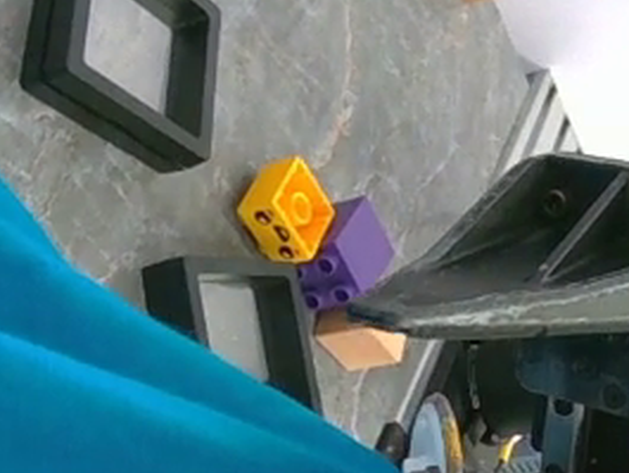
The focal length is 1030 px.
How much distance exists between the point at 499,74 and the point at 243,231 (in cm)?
32.8

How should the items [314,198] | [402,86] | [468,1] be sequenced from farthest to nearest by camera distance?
1. [468,1]
2. [402,86]
3. [314,198]

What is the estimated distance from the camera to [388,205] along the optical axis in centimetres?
54.8

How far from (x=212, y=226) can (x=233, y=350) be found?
0.166 feet

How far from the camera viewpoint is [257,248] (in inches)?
17.65

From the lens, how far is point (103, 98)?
36.4cm

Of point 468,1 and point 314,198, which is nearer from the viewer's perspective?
point 314,198

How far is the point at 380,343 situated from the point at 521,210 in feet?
0.78

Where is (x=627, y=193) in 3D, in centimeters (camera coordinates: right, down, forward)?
(7.0, -1.0, 22.3)

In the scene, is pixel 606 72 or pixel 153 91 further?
pixel 606 72

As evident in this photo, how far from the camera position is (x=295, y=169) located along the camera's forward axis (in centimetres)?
44.6

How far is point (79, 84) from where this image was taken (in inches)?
14.03

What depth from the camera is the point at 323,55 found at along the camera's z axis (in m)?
0.52

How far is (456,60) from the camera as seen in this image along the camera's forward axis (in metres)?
0.66

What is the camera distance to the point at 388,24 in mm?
587

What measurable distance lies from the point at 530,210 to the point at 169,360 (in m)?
0.13

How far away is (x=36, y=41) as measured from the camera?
36.4 centimetres

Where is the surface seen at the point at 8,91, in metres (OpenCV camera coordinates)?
(-0.097, -0.045, 0.356)

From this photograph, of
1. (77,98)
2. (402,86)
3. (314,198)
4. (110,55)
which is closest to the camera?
(77,98)

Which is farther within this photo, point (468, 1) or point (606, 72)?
point (606, 72)

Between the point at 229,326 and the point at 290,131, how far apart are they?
0.362ft

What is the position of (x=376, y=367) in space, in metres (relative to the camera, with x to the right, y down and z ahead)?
(0.031, 0.065, 0.506)

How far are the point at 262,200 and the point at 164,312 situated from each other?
0.07 m
